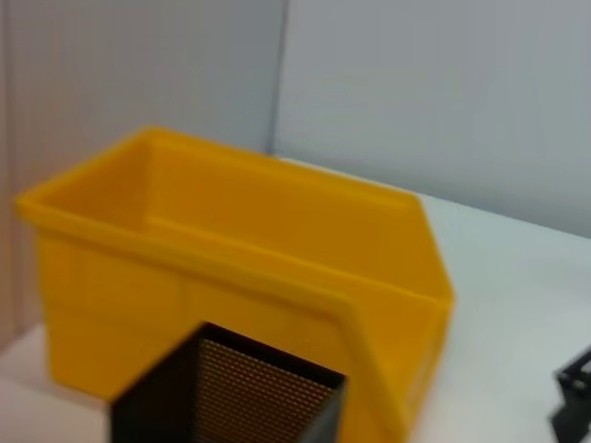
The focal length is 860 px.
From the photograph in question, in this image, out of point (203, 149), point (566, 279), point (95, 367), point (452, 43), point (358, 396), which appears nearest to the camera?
point (358, 396)

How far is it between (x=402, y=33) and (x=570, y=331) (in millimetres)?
328

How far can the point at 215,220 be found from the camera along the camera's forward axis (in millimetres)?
560

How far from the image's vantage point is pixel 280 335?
0.427 meters

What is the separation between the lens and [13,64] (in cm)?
47.2

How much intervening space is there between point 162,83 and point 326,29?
24.7 cm

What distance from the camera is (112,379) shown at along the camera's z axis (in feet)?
1.603

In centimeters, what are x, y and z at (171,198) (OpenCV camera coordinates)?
(-8.1, -1.5, 56.5)

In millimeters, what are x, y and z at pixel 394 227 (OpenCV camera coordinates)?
(60, 4, 521)

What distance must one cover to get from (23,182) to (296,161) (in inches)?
16.83

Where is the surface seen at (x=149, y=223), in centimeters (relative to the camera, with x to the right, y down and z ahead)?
(-9.6, 0.1, 57.5)

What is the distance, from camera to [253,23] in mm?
768

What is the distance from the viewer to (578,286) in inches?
27.71

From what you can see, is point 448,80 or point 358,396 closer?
point 358,396

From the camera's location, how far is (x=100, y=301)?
46.2 cm

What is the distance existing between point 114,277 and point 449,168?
47.8cm

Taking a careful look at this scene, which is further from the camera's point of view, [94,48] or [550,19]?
[550,19]

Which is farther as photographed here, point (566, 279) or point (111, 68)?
point (566, 279)

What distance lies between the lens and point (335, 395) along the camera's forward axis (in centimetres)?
35.0

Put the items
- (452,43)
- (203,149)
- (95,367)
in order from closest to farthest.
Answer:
(95,367), (203,149), (452,43)

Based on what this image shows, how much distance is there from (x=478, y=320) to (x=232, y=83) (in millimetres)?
298

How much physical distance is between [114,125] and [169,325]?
0.188m

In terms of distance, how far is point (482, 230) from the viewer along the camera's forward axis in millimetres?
776
